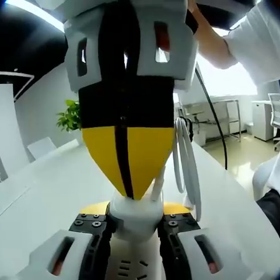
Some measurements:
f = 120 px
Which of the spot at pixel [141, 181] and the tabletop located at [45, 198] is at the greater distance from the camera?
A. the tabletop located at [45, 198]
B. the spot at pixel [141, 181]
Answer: A.
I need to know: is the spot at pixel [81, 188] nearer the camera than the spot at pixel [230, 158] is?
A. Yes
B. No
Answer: A.
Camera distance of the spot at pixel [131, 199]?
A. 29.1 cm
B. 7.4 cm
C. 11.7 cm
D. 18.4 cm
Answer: B.
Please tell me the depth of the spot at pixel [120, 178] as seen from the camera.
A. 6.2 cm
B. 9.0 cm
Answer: A.
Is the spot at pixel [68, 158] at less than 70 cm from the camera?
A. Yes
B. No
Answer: A.
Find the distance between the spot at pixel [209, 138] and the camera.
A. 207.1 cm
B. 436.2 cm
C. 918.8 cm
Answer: A.
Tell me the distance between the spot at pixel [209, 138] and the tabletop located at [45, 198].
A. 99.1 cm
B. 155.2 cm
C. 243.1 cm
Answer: C.
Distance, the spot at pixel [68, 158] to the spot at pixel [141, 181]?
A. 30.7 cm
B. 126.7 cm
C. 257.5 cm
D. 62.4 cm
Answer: D.
